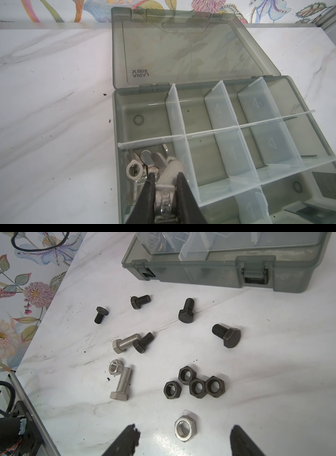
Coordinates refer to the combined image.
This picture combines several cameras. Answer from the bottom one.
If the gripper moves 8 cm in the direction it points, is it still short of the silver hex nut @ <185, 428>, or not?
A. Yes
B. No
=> B
